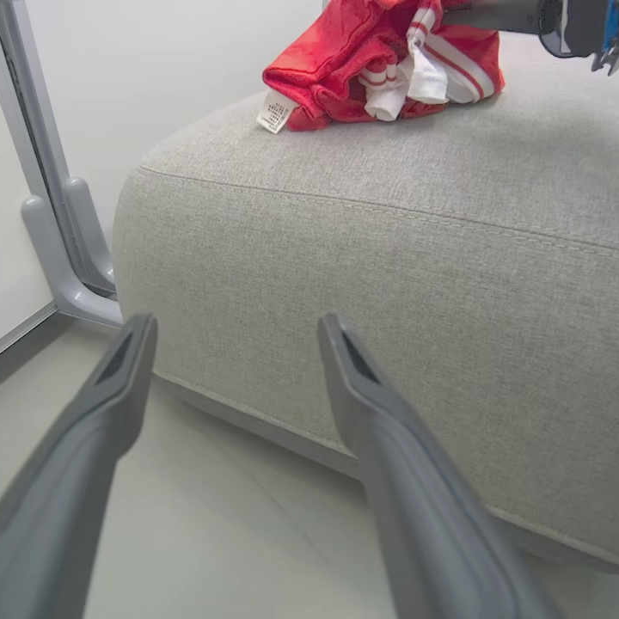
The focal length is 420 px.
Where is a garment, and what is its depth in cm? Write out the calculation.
Location: (382, 63)
Endpoints: (264, 71), (498, 44)
Size in pixels = sqrt((498 - 264)**2 + (71 - 44)**2) = 236 px
Actual size ~ 17.9 cm
Distance = focal length * actual size / size in pixels = 420 * 17.9 / 236 = 31.9 cm
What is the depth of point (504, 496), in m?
0.30
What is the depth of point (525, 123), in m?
0.30
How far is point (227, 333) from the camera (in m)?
0.36
